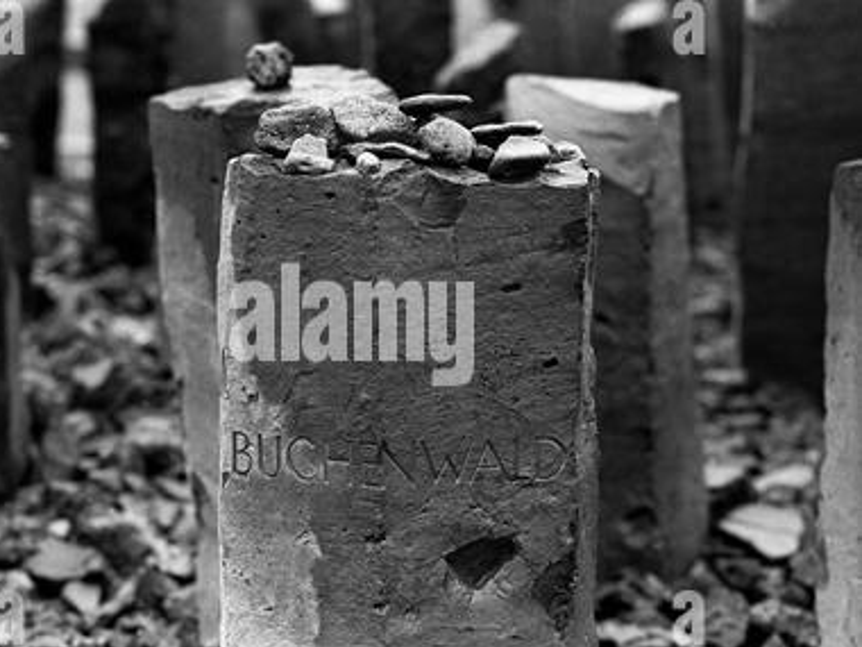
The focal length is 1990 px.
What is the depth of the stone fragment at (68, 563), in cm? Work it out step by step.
Edges: (31, 555), (99, 570)
Physical span: about 18.6 cm
Span in pixels = sqrt((99 - 31)^2 + (570 - 555)^2) = 70 px
Depth = focal length * physical span / span in pixels = 1990 * 18.6 / 70 = 528.8 cm
